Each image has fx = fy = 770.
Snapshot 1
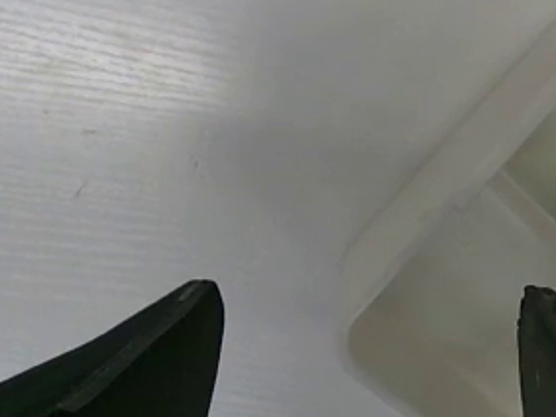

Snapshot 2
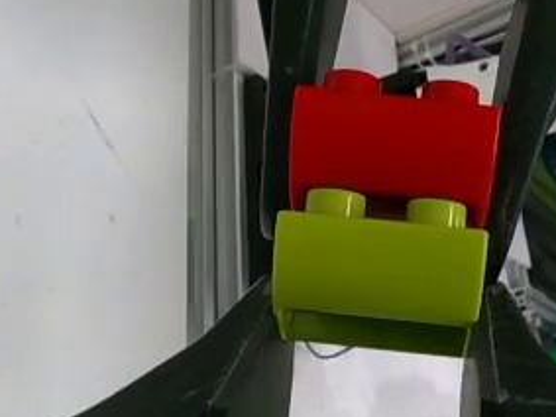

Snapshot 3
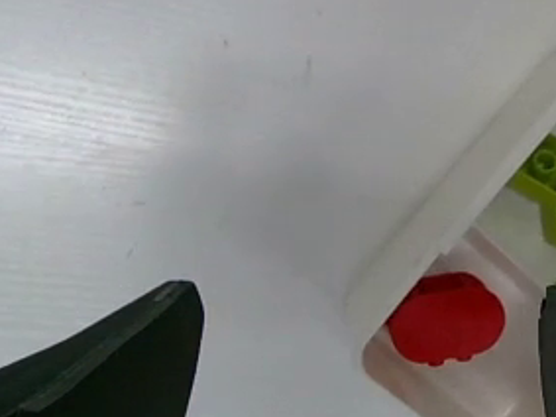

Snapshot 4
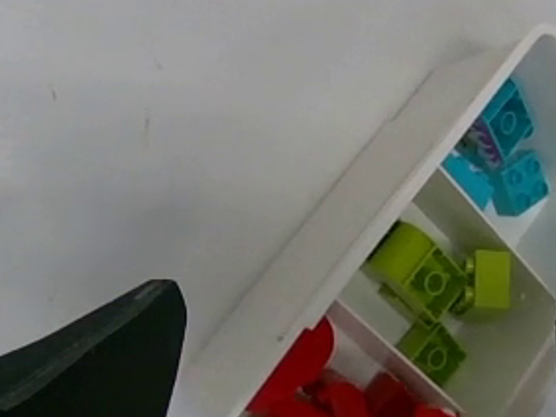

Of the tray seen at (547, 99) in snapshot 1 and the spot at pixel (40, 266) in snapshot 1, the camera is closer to the tray seen at (547, 99) in snapshot 1.
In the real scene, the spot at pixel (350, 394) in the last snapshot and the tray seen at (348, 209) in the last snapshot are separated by 10.3 centimetres, point to point.
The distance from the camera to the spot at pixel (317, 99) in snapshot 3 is 42.2 centimetres.
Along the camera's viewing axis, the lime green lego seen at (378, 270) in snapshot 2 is 11.6 centimetres out.
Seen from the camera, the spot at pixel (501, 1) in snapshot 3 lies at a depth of 42.6 centimetres.
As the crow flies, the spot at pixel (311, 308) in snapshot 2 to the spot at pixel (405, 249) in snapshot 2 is 1.7 centimetres.
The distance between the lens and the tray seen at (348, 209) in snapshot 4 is 39.4 centimetres.
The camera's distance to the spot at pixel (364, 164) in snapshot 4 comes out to 42.7 centimetres.
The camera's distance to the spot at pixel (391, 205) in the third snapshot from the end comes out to 12.4 centimetres.
